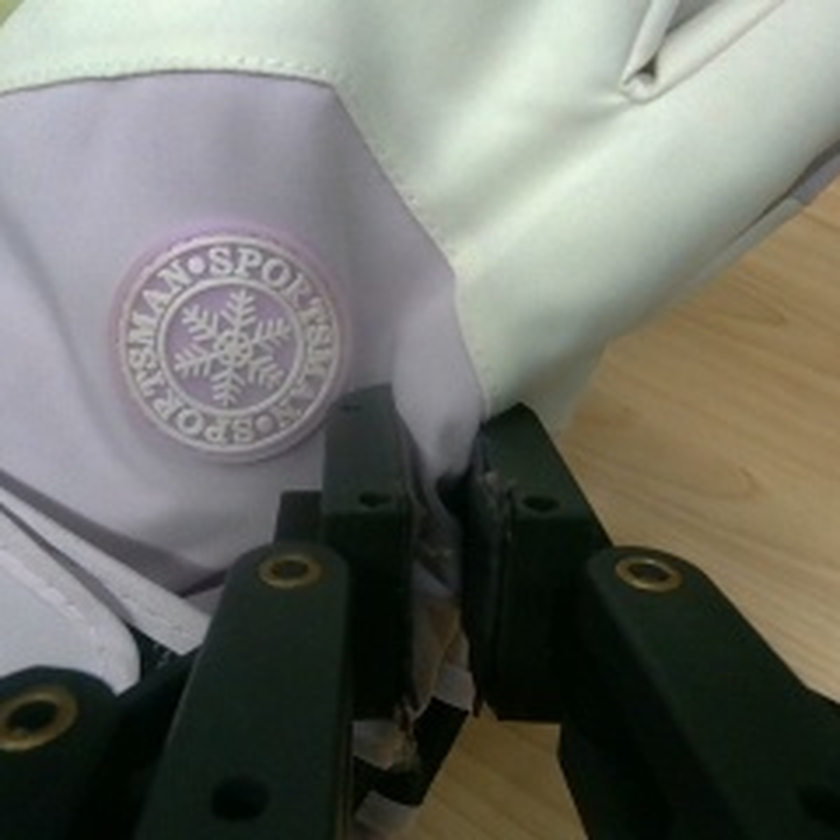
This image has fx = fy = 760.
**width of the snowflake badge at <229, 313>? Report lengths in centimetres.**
2.8 centimetres.

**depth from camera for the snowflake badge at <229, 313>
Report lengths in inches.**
3.6 inches.

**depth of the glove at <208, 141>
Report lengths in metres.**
0.087 metres.

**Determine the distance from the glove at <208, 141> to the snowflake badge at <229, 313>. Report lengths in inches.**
0.8 inches.

